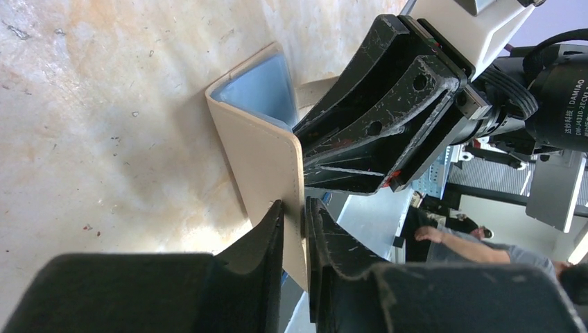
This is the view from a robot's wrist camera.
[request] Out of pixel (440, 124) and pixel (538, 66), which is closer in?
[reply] pixel (440, 124)
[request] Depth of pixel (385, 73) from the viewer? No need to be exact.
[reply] 7 inches
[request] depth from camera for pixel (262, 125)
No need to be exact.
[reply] 5 inches
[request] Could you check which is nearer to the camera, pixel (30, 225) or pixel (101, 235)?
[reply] pixel (30, 225)
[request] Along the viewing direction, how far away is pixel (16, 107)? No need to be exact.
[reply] 4 inches
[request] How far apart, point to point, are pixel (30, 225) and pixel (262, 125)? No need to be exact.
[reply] 4 inches
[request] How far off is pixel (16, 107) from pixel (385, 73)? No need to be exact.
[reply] 7 inches
